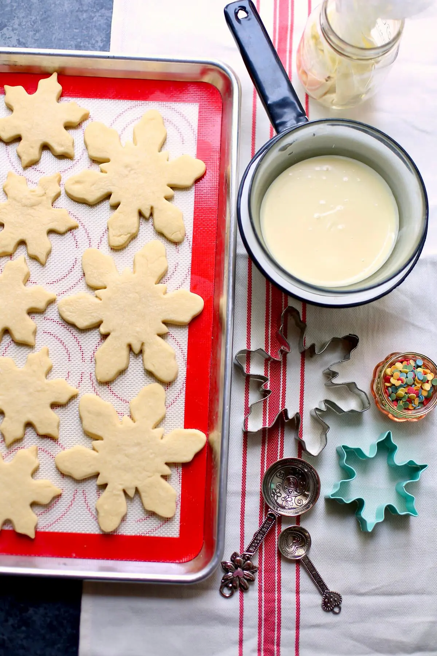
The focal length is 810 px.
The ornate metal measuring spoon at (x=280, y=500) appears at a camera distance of 25.2 in.
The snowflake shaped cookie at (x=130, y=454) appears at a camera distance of 24.5 in.
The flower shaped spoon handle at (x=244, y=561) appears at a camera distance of 24.8 in.
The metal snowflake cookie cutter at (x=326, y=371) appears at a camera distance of 25.5 in.
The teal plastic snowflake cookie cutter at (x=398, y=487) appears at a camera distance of 25.4 in.
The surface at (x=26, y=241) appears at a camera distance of 25.4 in.
